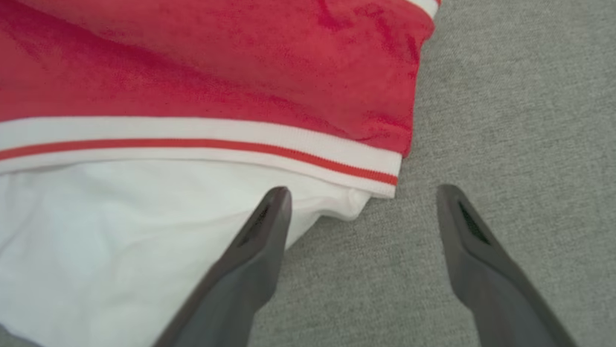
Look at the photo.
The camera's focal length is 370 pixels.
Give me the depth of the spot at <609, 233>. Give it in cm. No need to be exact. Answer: 13 centimetres.
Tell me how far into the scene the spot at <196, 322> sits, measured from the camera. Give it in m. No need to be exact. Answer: 0.07 metres.
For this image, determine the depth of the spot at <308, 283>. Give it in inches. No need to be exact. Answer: 5 inches.
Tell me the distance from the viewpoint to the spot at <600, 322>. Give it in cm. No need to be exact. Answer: 12 centimetres.
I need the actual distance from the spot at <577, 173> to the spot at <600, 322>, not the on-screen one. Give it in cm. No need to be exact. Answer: 6 centimetres.
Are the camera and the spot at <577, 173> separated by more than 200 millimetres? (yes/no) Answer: No.
